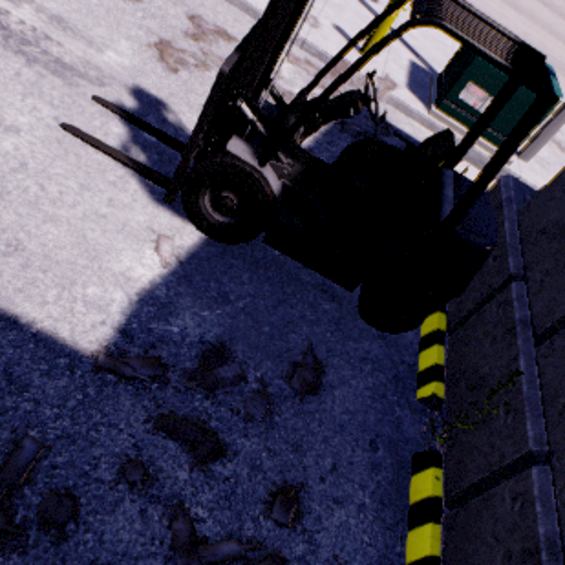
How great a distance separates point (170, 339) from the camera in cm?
409

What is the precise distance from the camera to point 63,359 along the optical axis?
11.6 feet

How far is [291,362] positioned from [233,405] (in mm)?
725

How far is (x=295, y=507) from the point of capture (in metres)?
3.64

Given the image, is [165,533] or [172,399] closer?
[165,533]

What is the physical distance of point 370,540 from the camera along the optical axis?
3.75 metres

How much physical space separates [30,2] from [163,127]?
1959 mm

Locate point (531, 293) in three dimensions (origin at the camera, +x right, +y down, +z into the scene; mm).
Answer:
(2003, 135, 4978)

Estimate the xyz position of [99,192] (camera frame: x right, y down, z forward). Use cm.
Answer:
(-150, -69, 476)

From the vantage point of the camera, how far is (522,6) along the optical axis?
20.6 m

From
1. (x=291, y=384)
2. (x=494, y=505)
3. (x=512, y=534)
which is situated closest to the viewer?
(x=512, y=534)

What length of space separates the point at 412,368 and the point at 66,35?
471 cm

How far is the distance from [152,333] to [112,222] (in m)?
1.09

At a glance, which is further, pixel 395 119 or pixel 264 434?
pixel 395 119

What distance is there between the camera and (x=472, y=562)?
3.73 meters

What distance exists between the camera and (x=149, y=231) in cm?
474

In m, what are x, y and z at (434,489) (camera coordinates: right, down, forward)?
(1.08, 1.51, 4.13)

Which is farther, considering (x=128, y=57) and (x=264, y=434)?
(x=128, y=57)

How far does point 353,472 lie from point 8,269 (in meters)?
2.76

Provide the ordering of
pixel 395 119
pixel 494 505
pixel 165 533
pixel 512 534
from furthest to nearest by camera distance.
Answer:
1. pixel 395 119
2. pixel 494 505
3. pixel 512 534
4. pixel 165 533

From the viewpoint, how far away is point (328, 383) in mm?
4567

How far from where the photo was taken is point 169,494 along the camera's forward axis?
3.27 m

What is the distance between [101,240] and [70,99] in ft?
5.72
